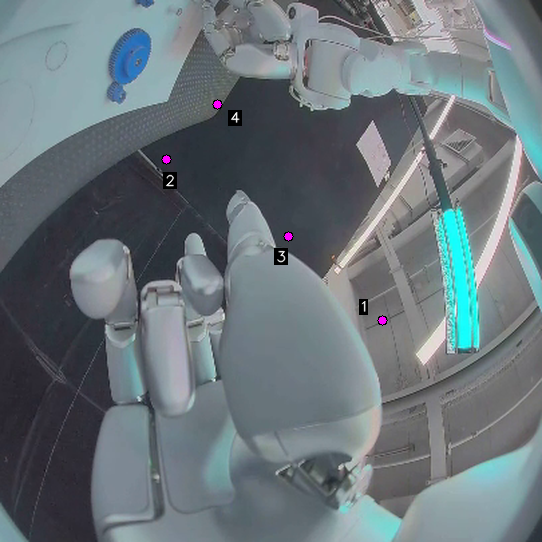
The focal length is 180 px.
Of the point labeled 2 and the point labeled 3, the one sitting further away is the point labeled 3.
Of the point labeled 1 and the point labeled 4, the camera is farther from the point labeled 1.
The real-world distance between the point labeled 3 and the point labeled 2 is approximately 81.5 cm.
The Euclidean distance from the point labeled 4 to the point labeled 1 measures 306.1 cm.
